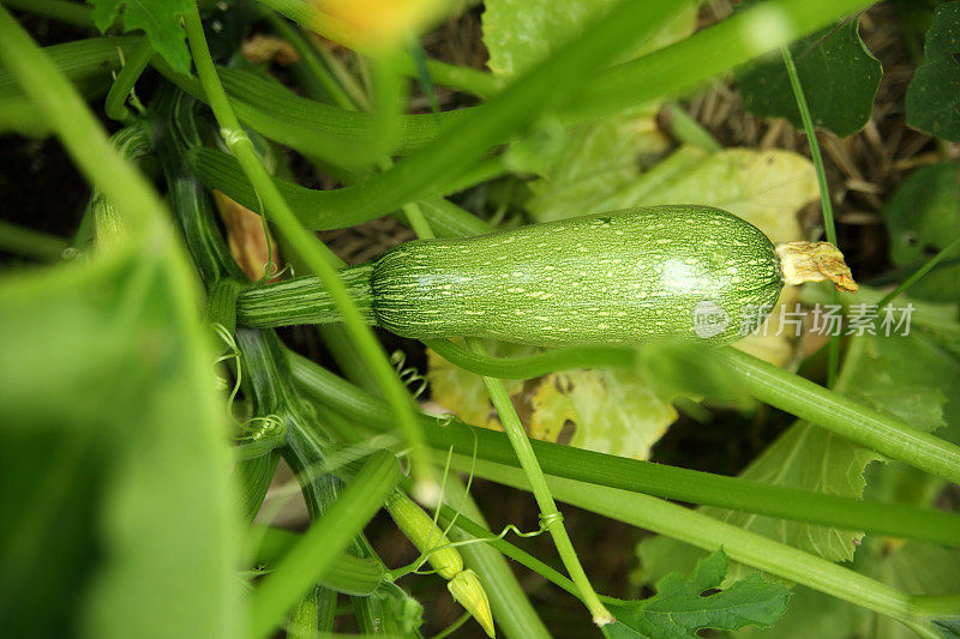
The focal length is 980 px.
### Let me know the length of the small immature zucchini at (579, 282).
[A] 0.250 meters
[B] 0.400 meters
[A] 0.250 meters

### How wide is the small immature zucchini at (579, 282), so I know how far to open the claw?
[A] 0.029 meters
[B] 0.050 meters
[B] 0.050 meters

### Guess how far the small immature zucchini at (579, 282) is from the lens.
[A] 0.230 meters
[B] 0.132 meters
[C] 0.399 meters
[D] 0.076 meters
[C] 0.399 meters

